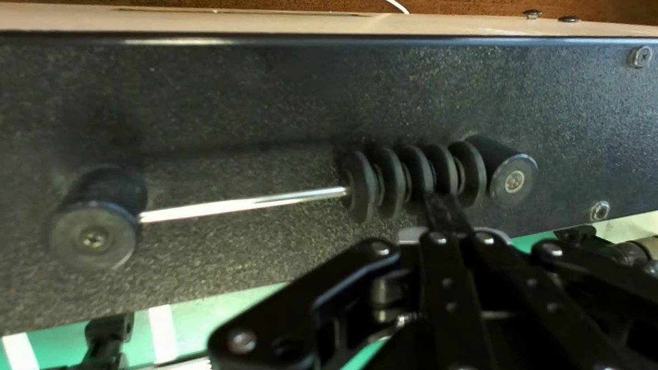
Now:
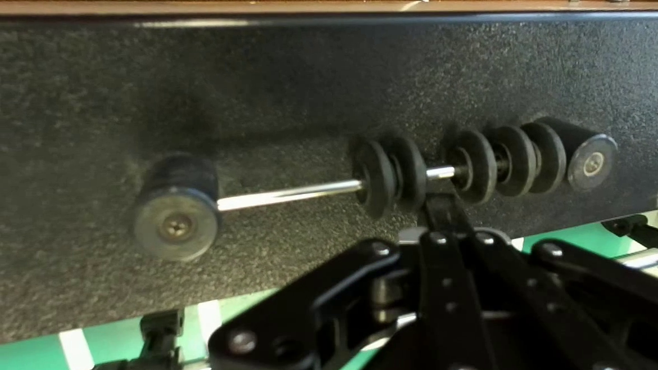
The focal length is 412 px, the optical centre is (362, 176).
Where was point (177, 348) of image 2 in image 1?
[119, 355]
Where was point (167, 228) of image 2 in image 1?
[84, 240]
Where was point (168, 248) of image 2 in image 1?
[84, 259]
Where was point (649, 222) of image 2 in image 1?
[598, 233]
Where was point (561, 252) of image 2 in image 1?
on the gripper
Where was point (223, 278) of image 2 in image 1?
[156, 286]
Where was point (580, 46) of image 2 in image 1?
[508, 70]
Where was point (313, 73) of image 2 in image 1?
[243, 91]
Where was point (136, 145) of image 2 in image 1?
[62, 157]
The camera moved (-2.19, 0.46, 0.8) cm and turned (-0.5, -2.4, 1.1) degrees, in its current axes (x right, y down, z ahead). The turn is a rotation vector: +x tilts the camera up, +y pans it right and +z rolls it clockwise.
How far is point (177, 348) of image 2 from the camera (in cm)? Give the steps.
Match in image 1: (119, 355)
Lens distortion: small
With the camera's turn undone = (119, 355) rotated by (0.5, 2.4, -1.1) degrees = (146, 351)
Parallax in x = 146 - 177 = -31 px
Pixels from centre = 146 - 362 = -216 px
Depth = (focal length · move right - pixels from centre · move ahead) / parallax = (412 · (-2.19) - (-216) · 0.8) / (-31) = (-902.28 - (-172.8)) / (-31) = -729.48 / (-31) = 23.5 cm
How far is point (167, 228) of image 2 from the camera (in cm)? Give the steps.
Match in image 1: (84, 240)
Lens distortion: small
With the camera's turn undone = (84, 240) rotated by (0.5, 2.4, -1.1) degrees = (110, 240)
Parallax in x = 110 - 167 = -57 px
Pixels from centre = 110 - 362 = -252 px
Depth = (focal length · move right - pixels from centre · move ahead) / parallax = (412 · (-2.19) - (-252) · 0.8) / (-57) = (-902.28 - (-201.6)) / (-57) = -700.68 / (-57) = 12.3 cm
